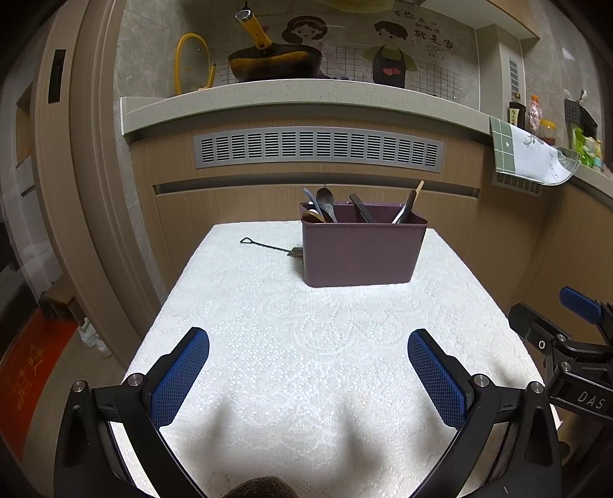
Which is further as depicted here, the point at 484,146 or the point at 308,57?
the point at 308,57

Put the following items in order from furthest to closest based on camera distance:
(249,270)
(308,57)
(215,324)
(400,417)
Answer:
(308,57) → (249,270) → (215,324) → (400,417)

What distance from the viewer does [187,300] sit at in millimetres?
321

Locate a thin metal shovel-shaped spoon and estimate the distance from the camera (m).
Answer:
(268,246), 0.460 m

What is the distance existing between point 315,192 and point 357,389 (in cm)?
43.1

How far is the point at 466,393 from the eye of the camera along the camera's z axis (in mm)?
57

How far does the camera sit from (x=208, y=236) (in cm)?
49.7

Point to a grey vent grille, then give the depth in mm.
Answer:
(318, 148), 476 mm

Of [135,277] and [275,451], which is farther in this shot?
[135,277]

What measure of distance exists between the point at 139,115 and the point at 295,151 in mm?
405

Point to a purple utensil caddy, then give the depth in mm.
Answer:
(362, 251), 326 mm

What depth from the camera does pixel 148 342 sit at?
0.246 m

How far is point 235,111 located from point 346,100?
24.0cm

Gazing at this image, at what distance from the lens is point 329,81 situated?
0.377 metres

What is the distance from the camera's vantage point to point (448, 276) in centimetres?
37.7

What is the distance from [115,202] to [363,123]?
1.983 ft

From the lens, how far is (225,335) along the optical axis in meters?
0.272

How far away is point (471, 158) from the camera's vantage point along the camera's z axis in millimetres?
468

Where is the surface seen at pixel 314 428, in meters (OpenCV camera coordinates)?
(0.007, 0.157, 0.176)

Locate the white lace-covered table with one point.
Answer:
(307, 345)

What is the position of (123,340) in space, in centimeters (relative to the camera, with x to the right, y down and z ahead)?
(-55.4, 24.7, 51.7)
